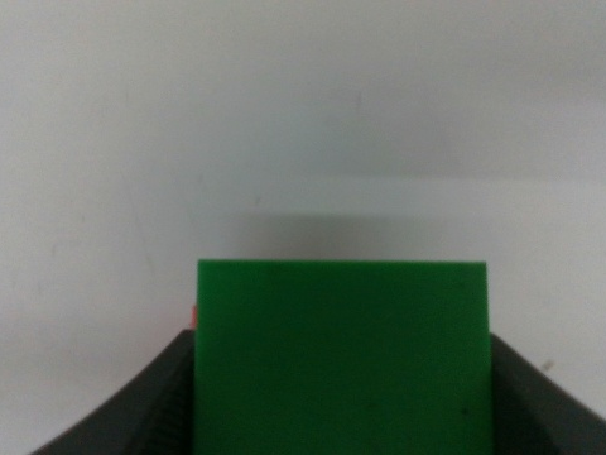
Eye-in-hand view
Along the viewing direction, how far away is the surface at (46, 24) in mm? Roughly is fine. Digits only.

275

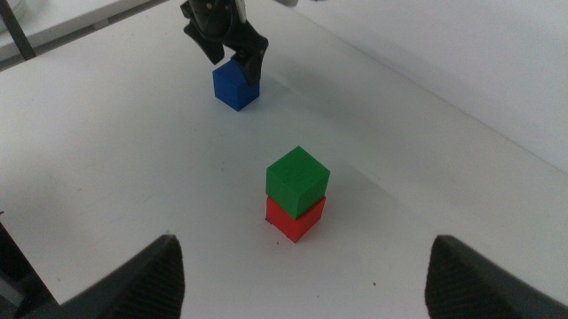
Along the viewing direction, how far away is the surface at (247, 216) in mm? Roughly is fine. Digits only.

513

